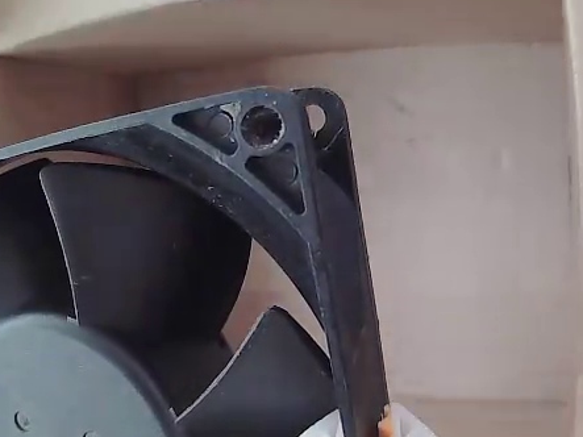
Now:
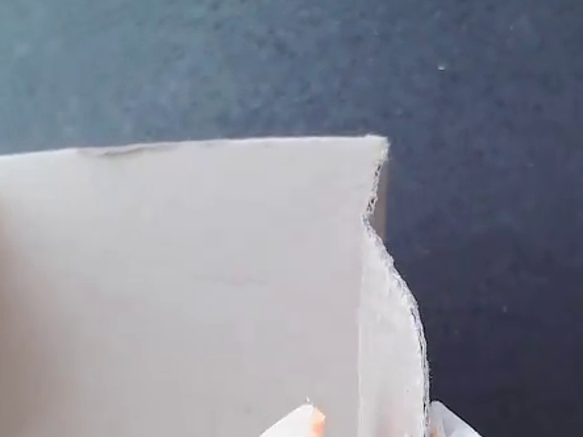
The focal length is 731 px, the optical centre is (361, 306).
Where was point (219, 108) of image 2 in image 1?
out of view
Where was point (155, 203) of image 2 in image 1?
out of view
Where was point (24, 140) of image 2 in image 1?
out of view
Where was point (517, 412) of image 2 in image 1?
out of view
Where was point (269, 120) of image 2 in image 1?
out of view
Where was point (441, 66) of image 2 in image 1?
out of view
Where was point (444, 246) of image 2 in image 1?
out of view
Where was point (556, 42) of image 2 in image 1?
out of view
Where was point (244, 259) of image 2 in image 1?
out of view
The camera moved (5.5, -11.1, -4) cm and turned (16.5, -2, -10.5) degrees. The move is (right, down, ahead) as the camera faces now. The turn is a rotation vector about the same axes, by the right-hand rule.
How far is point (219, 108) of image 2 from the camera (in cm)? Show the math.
In image 1: out of view, so can't triangulate
Depth by eye ≈ 34.3 cm
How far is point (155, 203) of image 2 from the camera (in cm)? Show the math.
In image 1: out of view, so can't triangulate
Depth by eye ≈ 20.7 cm
